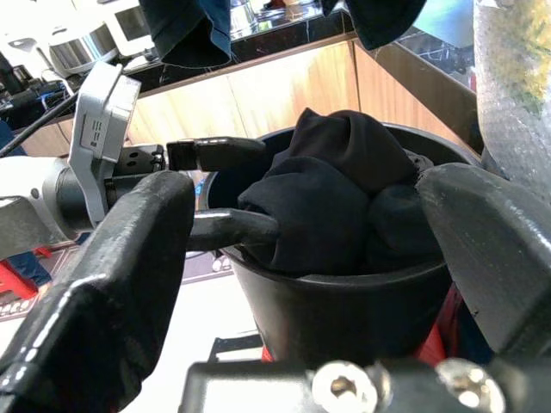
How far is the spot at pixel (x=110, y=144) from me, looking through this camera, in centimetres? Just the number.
18
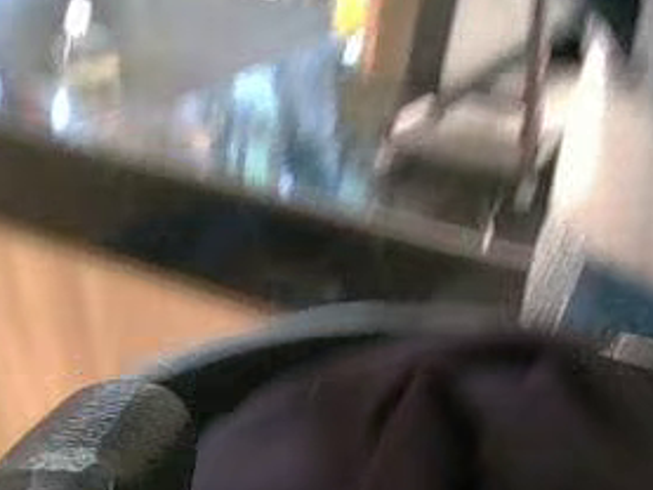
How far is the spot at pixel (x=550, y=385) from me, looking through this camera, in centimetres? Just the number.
24
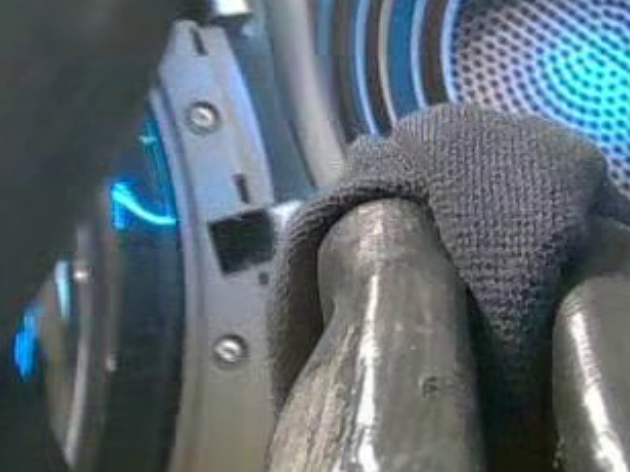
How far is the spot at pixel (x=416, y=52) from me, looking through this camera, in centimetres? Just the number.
75
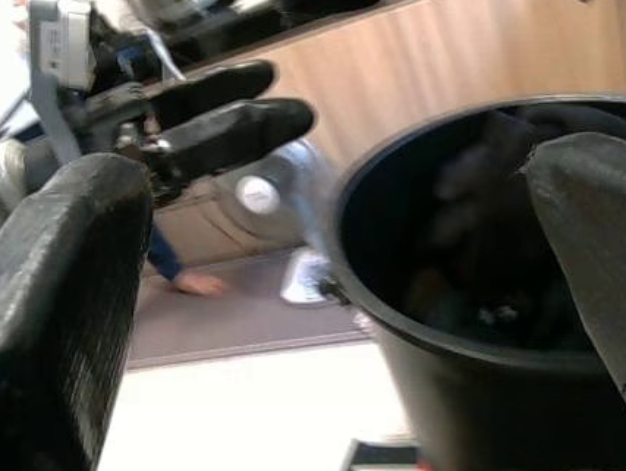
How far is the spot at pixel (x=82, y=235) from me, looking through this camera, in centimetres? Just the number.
7
